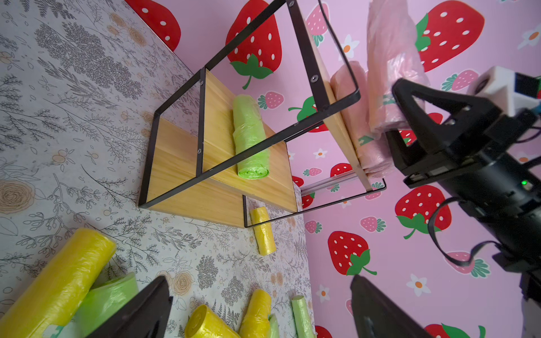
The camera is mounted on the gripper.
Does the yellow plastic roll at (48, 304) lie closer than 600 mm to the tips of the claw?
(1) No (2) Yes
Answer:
(2)
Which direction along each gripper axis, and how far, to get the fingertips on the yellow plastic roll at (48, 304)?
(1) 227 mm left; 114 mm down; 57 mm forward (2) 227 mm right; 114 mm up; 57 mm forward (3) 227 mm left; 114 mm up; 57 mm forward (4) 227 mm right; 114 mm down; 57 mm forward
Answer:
(1)
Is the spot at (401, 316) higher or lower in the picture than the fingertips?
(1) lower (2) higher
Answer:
(1)
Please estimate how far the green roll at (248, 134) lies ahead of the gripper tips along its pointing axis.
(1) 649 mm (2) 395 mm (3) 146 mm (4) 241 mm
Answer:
(4)
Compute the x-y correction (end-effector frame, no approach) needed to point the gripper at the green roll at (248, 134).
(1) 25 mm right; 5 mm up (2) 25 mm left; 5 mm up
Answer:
(2)
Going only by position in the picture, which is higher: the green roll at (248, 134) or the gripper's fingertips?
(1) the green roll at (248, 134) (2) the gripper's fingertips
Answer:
(1)
